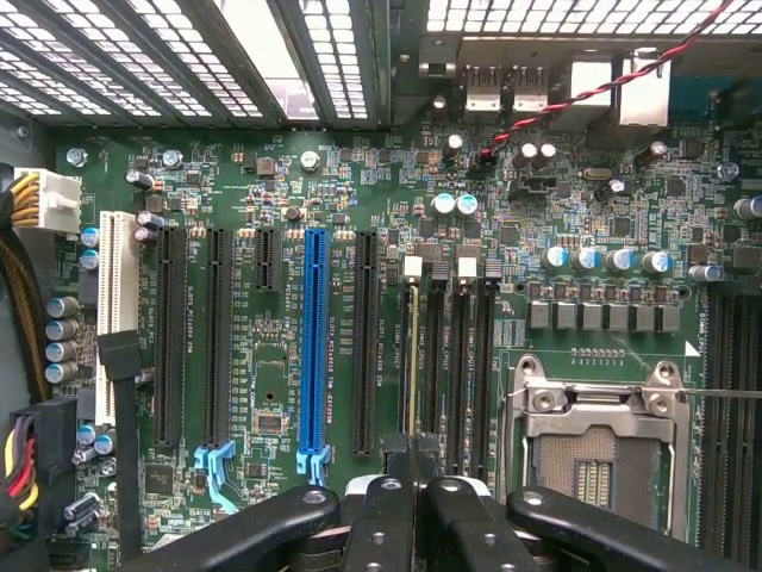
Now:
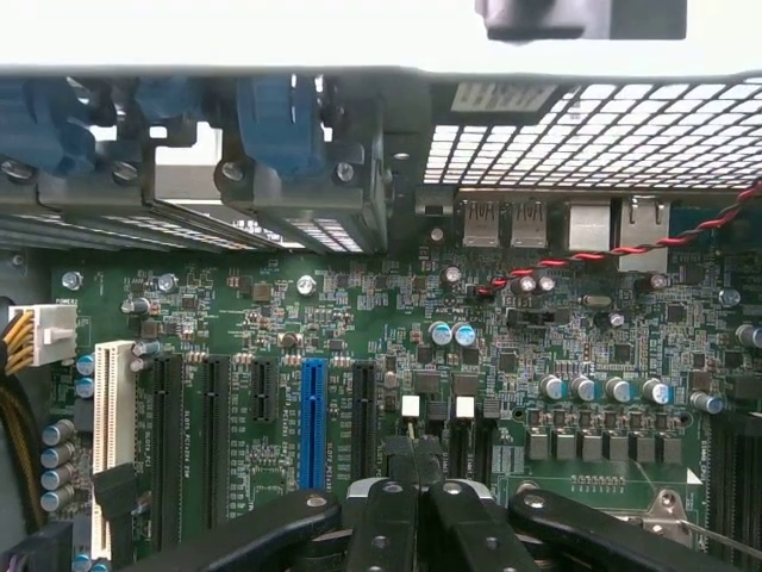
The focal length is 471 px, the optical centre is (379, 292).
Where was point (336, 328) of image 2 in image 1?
[339, 202]
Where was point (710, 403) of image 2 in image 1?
[708, 271]
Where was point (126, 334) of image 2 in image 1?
[131, 209]
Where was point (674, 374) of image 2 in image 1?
[673, 248]
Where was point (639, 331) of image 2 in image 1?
[639, 205]
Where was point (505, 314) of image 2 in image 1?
[506, 187]
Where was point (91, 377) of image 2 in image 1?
[95, 248]
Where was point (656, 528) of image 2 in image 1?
[654, 396]
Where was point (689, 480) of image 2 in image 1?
[688, 353]
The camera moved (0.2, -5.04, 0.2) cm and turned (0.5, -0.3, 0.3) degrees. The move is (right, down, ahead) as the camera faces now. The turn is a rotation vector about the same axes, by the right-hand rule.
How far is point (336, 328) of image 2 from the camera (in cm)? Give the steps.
In image 1: (339, 202)
Lens distortion: small
With the camera's turn undone = (339, 202) rotated by (-0.5, 0.3, -0.3) degrees = (341, 206)
Shift in y = 206 − 328 = -122 px
Pixels from centre = 206 − 292 = -86 px
Depth = (focal length × move down − pixels from centre × move ahead) ÷ shift = (471 × (-5.04) − (-86) × 0.2) ÷ (-122) = (-2373.84 − (-17.2)) ÷ (-122) = -2356.64 ÷ (-122) = 19.3 cm
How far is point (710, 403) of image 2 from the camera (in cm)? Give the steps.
In image 1: (708, 271)
Lens distortion: small
With the camera's turn undone = (708, 271) rotated by (-0.5, 0.3, -0.3) degrees = (711, 273)
Shift in y = 273 − 403 = -130 px
Pixels from centre = 273 − 292 = -19 px
Depth = (focal length × move down − pixels from centre × move ahead) ÷ shift = (471 × (-5.04) − (-19) × 0.2) ÷ (-130) = (-2373.84 − (-3.8)) ÷ (-130) = -2370.04 ÷ (-130) = 18.2 cm
